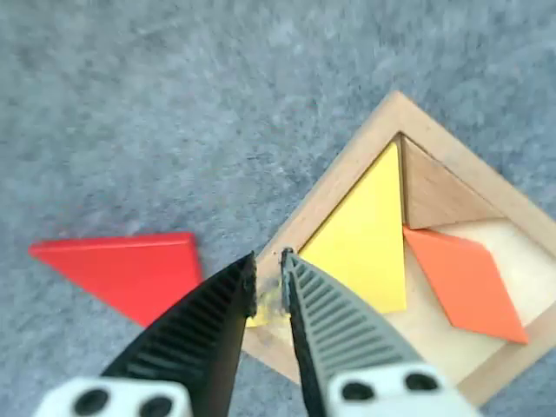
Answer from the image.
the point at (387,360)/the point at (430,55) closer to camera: the point at (387,360)
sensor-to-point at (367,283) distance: 163 mm
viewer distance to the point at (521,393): 186 mm
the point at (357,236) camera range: 156 mm
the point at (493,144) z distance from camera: 149 mm
